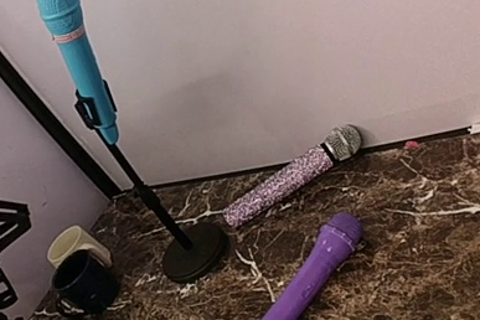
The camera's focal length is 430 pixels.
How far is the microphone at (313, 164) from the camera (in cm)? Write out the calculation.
Actual size ≈ 23.7 cm
Edge pixels: (230, 224), (358, 132)
Size in pixels = √((358 - 230)² + (224 - 132)²) = 158 px
Distance = focal length · actual size / size in pixels = 430 · 23.7 / 158 = 64.5 cm
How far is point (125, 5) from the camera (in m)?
0.66
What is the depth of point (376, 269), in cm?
43.6
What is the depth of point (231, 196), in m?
0.73
